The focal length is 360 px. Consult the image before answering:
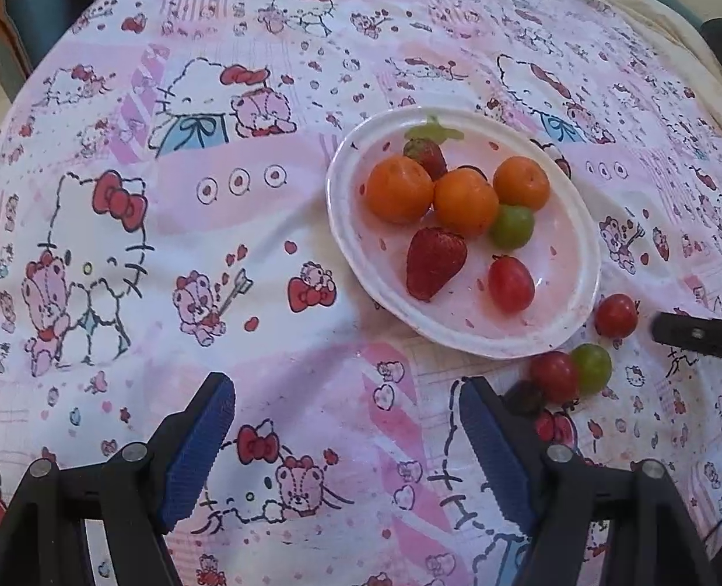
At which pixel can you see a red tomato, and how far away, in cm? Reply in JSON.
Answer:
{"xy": [614, 314], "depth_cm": 20.2}

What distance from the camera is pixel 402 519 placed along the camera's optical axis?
6.04 inches

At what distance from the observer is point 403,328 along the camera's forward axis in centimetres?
19.8

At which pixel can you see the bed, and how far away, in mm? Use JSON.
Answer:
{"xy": [168, 261], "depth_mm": 189}

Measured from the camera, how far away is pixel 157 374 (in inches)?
6.10

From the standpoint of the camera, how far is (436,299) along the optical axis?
21.1 centimetres

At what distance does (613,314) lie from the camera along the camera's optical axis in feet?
0.666

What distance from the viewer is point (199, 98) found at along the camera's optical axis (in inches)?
9.14

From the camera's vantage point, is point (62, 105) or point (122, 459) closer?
point (122, 459)

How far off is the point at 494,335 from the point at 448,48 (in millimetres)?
316

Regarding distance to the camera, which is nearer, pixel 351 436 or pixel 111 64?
pixel 351 436

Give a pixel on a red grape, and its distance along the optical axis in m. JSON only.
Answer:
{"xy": [510, 283], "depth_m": 0.202}

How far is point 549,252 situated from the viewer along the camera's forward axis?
0.785ft

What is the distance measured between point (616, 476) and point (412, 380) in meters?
0.130

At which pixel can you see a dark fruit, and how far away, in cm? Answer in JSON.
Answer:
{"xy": [523, 398], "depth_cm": 18.1}

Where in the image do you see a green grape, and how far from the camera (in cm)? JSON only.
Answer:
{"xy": [591, 369], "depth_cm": 18.4}

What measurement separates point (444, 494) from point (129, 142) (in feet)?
0.968

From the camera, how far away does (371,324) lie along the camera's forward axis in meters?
0.193

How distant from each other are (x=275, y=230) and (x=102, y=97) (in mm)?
198

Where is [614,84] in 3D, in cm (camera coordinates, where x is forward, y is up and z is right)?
(34.9, 29.2, 36.4)

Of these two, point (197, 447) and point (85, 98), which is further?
point (85, 98)

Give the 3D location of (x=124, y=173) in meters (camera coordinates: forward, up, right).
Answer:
(0.188, 0.078, -0.154)

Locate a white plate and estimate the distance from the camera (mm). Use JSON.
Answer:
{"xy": [585, 237], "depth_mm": 228}
